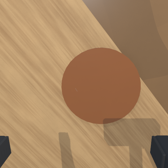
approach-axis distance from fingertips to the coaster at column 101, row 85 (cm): 10
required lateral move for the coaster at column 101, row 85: right
